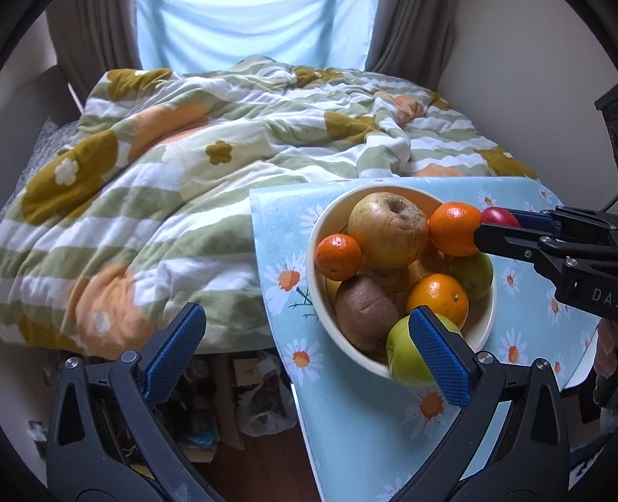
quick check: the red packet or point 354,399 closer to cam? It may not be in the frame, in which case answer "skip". skip
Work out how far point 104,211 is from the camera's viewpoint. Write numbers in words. Three hundred ninety-four millimetres.
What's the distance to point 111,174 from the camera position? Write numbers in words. Four hundred forty-six millimetres.
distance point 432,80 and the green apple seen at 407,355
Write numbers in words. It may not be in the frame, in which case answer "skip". One thousand five hundred ninety-one millimetres.
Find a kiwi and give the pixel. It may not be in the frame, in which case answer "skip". 365,310
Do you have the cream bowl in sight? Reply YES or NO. YES.
